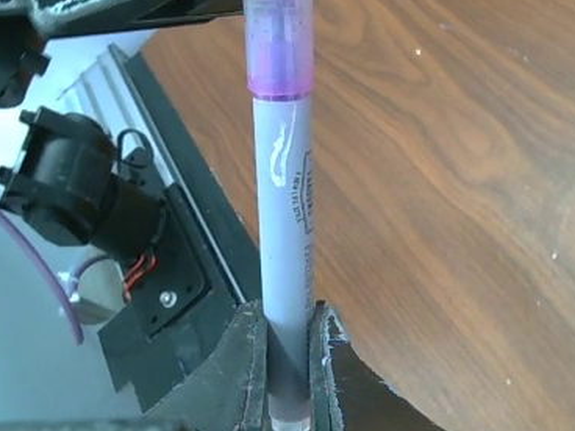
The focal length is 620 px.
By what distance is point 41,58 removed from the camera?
0.289 m

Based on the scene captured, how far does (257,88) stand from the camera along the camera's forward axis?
11.4cm

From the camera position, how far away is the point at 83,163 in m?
0.451

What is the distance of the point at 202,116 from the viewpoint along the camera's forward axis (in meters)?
0.600

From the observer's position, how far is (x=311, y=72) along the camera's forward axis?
0.368 feet

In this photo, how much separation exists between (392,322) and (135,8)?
0.997 ft

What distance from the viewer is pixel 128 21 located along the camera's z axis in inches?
5.75

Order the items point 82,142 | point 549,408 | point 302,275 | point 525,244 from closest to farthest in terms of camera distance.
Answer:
point 302,275 → point 549,408 → point 525,244 → point 82,142

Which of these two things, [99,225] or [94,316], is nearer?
[99,225]

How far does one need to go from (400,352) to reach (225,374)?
0.995 ft

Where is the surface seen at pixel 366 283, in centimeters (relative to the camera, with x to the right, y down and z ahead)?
(5.4, 4.7, 41.8)

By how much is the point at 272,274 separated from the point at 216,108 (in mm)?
484

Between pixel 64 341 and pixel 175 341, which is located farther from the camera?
pixel 64 341

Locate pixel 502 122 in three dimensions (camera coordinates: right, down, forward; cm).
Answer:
(14.5, -6.2, 41.4)

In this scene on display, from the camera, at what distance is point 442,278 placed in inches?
15.33

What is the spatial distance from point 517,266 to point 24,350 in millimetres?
462

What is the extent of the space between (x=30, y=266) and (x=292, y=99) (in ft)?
1.958

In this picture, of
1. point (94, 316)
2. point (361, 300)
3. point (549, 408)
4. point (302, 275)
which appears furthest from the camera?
point (94, 316)

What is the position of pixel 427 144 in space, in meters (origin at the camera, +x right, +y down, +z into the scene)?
(0.100, -0.050, 0.440)

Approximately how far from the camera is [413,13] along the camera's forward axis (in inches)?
19.80

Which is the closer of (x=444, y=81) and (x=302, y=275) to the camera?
(x=302, y=275)

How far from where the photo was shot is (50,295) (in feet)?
1.967
